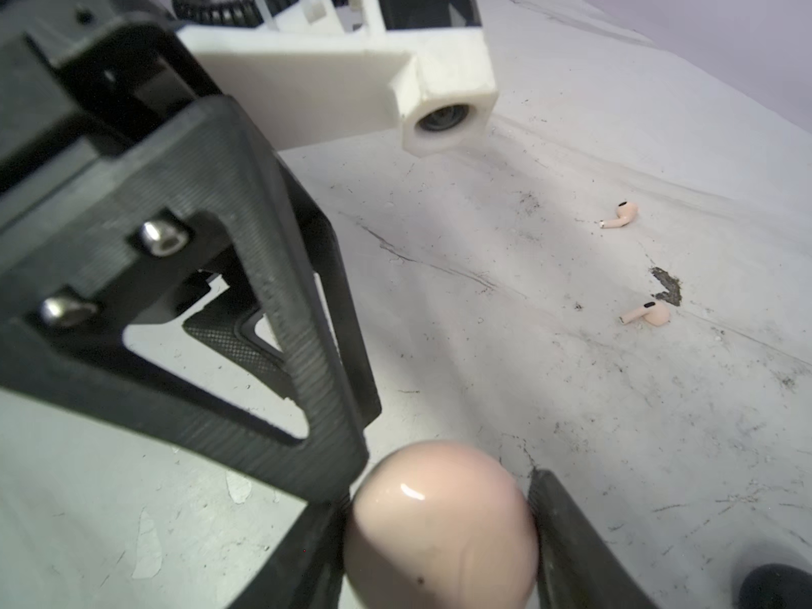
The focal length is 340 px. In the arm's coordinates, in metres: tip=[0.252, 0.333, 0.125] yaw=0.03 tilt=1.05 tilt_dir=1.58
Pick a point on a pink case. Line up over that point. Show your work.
Pink case: at (440, 526)
Where the gripper would land: (437, 492)
Gap right in the picture ≈ 0.001 m
Gap up in the picture ≈ -0.009 m
Picture right, in the arm's axes = (cos(yaw), sin(yaw)) = (cos(0.03), sin(0.03)) = (1.000, 0.030)
Picture up, in the arm's axes = (-sin(yaw), cos(yaw)) = (-0.030, 1.000)
Move = gap right · picture right + gap up · picture up = 0.001 · (1.000, 0.030) + (-0.009) · (-0.030, 1.000) = (0.001, -0.009) m
Goal = tip + move = (0.252, 0.333) + (0.001, -0.009) = (0.253, 0.324) m
Distance to move = √(0.001² + (-0.009)²) = 0.009 m
Lined up before moving (within 0.02 m)? 0.009 < 0.02, so yes
